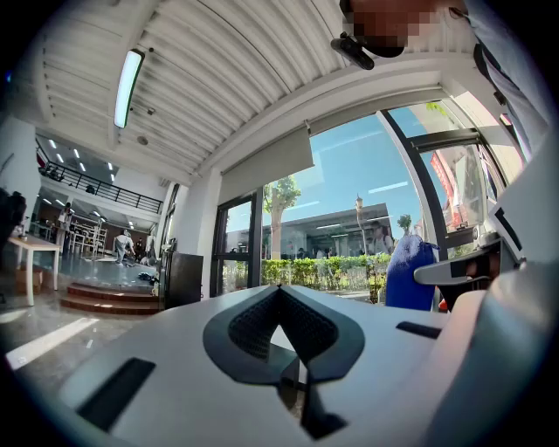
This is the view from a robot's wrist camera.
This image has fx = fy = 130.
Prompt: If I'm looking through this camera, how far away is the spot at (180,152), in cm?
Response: 206.9 cm.

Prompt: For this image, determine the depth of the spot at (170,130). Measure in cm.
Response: 157.2 cm.

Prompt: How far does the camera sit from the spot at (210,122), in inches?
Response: 64.0 in.

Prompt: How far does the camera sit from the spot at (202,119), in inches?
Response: 60.4 in.

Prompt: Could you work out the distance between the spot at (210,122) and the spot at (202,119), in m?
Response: 0.146 m.

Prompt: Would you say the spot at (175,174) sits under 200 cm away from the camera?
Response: No.

